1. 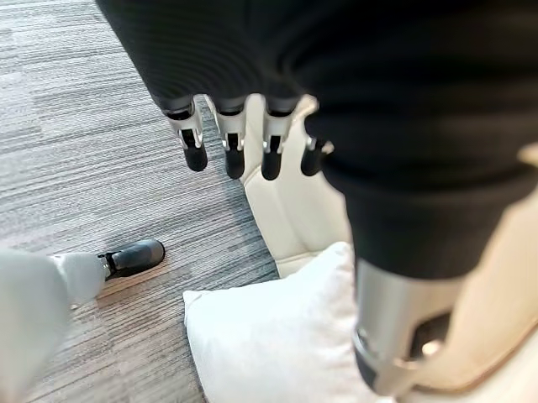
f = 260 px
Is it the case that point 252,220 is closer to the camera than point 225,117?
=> no
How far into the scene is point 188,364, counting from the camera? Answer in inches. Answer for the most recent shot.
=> 22.2 in
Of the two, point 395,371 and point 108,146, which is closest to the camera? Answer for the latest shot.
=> point 395,371
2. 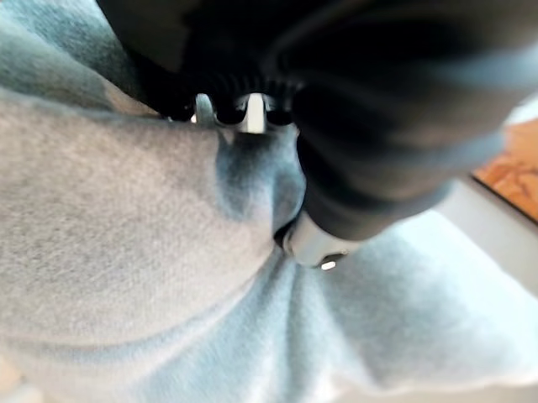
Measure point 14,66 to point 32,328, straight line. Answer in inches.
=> 3.1 in
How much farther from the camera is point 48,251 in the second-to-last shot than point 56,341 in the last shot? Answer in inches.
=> 17.5 in
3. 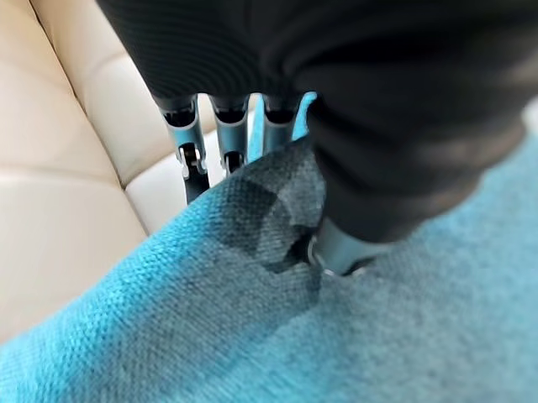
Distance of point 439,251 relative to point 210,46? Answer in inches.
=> 4.5 in
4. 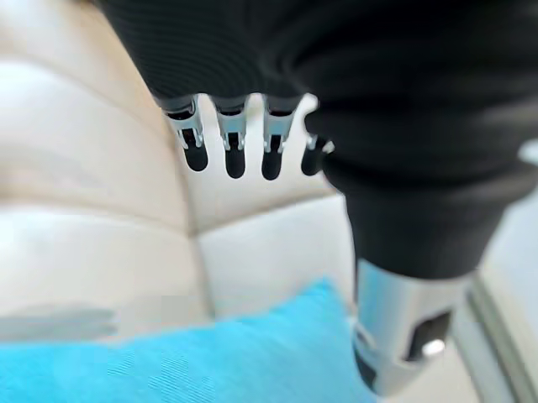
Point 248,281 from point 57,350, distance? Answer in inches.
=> 10.1 in
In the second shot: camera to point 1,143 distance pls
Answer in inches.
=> 2.8 in
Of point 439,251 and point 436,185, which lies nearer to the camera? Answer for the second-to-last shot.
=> point 436,185
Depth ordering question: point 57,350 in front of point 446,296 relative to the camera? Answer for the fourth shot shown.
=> no
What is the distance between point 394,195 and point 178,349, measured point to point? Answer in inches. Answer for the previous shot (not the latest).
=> 3.3 in
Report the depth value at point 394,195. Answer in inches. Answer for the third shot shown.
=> 2.2 in
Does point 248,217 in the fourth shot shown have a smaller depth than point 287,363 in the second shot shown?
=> no
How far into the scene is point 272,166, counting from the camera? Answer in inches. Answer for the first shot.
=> 7.0 in
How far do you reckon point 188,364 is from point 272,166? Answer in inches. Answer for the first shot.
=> 21.7 in
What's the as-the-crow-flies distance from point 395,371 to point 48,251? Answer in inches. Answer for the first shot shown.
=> 26.4 in
